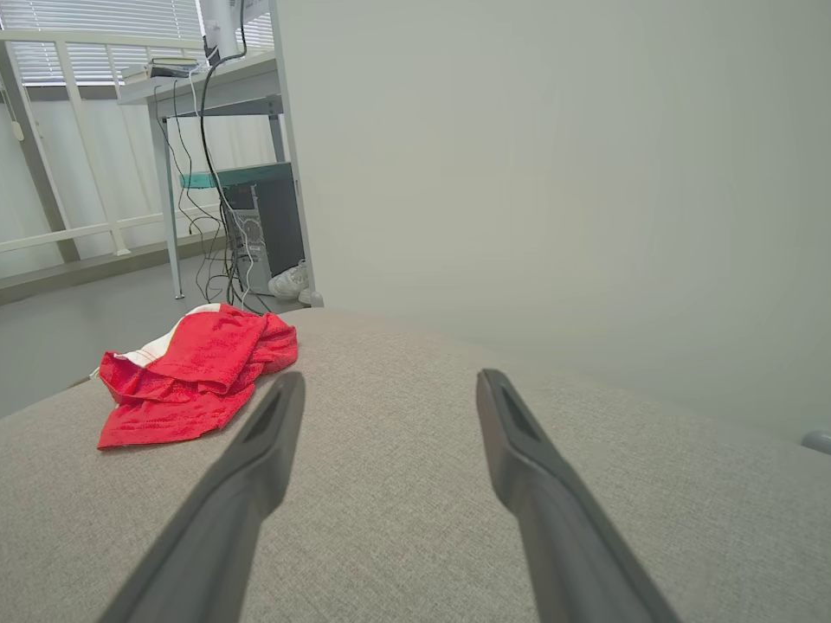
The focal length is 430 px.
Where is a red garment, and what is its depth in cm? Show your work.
Location: (183, 388)
Endpoints: (108, 417), (292, 327)
Apparent size = √((292 - 108)² + (417 - 327)²) = 205 px
Actual size ≈ 18.4 cm
Distance = focal length · actual size / apparent size = 430 · 18.4 / 205 = 38.6 cm
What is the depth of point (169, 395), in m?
0.36
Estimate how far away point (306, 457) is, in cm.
29.7
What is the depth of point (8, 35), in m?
1.61
